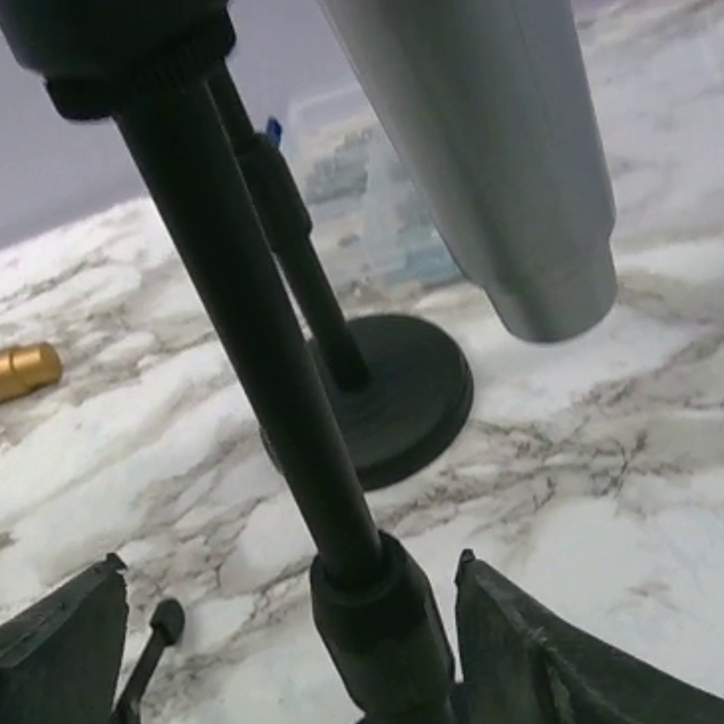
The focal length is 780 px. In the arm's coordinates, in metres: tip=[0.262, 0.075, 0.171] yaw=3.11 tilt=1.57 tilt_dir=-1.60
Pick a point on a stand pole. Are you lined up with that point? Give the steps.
Stand pole: pixel (267, 386)
Where the gripper would land, going straight down: (317, 619)
Gap right in the image ~ 0.014 m (measured parallel to the ground, though from here the point appears left of the landing spot)
Gap up in the image ~ 0.007 m
Image right, in the arm's axes = (cos(yaw), sin(yaw)) = (cos(3.11), sin(3.11)) = (-1.000, 0.032)
Image up, in the arm's axes = (-sin(yaw), cos(yaw)) = (-0.032, -1.000)
Move = gap right * image right + gap up * image up = 0.014 * (-1.000, 0.032) + 0.007 * (-0.032, -1.000) = (-0.014, -0.007) m
Goal = tip + move = (0.262, 0.075) + (-0.014, -0.007) = (0.248, 0.068) m
Length of the move = sqrt((-0.014)**2 + (-0.007)**2) = 0.016 m
Lined up (within 0.02 m)? 0.016 < 0.02, so yes
